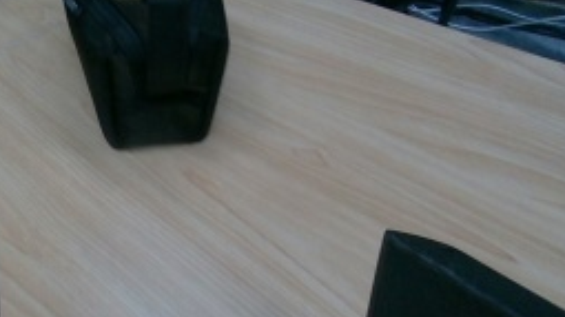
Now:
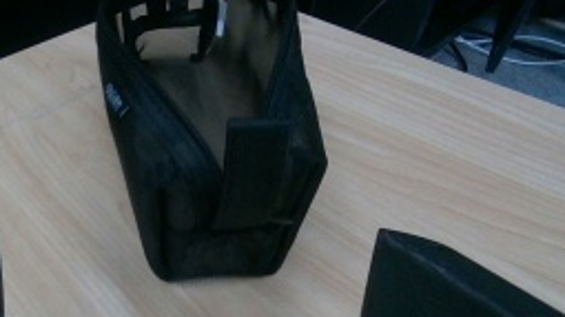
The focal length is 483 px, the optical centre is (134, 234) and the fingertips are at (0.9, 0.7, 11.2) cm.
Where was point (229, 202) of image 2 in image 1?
[154, 64]
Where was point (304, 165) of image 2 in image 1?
[209, 39]
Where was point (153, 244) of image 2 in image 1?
[107, 115]
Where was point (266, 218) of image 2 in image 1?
[187, 85]
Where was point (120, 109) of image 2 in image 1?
[76, 10]
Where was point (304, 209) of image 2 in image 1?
[218, 80]
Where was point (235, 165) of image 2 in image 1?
[154, 31]
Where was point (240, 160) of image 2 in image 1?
[157, 28]
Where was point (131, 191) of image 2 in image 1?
[91, 85]
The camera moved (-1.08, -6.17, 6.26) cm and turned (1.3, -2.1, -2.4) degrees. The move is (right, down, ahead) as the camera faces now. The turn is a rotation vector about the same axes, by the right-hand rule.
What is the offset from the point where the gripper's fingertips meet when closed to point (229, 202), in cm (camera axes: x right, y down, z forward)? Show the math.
In image 1: (154, 64)
Lens distortion: small
Without the rotation = (154, 64) rotated by (-1.3, 2.1, 2.4) degrees = (178, 77)
Shift in y = 77 − 202 = -125 px
Pixels from centre = 77 − 234 = -157 px
Depth = (focal length × move down − pixels from centre × move ahead) ÷ shift = (483 × (-6.17) − (-157) × 6.26) ÷ (-125) = (-2980.11 − (-982.82)) ÷ (-125) = -1997.29 ÷ (-125) = 16.0 cm
Right of the camera = (x − centre x) × depth ÷ focal length = (229 − 134) × 16.0 ÷ 483 = 3.1 cm
Down from the camera = (y − centre y) × depth ÷ focal length = (202 − 234) × 16.0 ÷ 483 = -1.1 cm
From the fingertips = (right, down, depth) − fingertips = (3.1, -1.1, 16.0) − (0.9, 0.7, 11.2) = (2.2, -1.8, 4.8) cm
Between the fingers? no
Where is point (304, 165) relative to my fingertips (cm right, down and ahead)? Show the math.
In image 1: (209, 39)
Lens distortion: small
Without the rotation = (209, 39) rotated by (-1.3, 2.1, 2.4) degrees = (234, 54)
Shift in y = 54 − 165 = -111 px
Pixels from centre = 54 − 234 = -180 px
Depth = (focal length × move down − pixels from centre × move ahead) ÷ shift = (483 × (-6.17) − (-180) × 6.26) ÷ (-111) = (-2980.11 − (-1126.8)) ÷ (-111) = -1853.31 ÷ (-111) = 16.7 cm
Right of the camera = (x − centre x) × depth ÷ focal length = (304 − 134) × 16.7 ÷ 483 = 5.9 cm
Down from the camera = (y − centre y) × depth ÷ focal length = (165 − 234) × 16.7 ÷ 483 = -2.4 cm
From the fingertips = (right, down, depth) − fingertips = (5.9, -2.4, 16.7) − (0.9, 0.7, 11.2) = (5.0, -3.1, 5.5) cm
Between the fingers? no
